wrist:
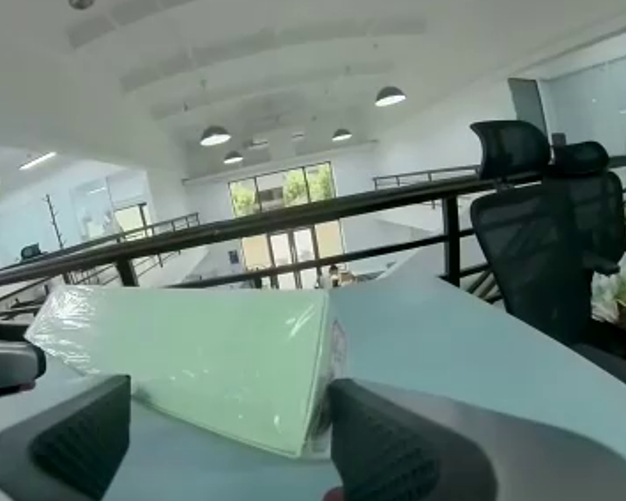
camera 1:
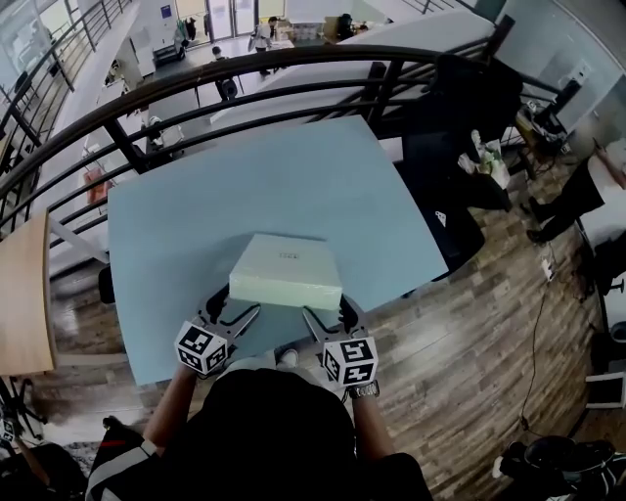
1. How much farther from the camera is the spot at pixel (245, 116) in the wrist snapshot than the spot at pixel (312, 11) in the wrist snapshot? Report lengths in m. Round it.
approx. 2.7m
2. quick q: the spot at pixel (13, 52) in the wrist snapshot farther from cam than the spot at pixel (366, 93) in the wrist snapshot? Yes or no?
no
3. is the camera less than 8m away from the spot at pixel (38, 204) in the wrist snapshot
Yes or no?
yes
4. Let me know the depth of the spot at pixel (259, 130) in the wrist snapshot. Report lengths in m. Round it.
approx. 6.2m
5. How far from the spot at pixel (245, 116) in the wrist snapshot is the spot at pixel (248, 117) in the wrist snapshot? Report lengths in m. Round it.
approx. 0.1m
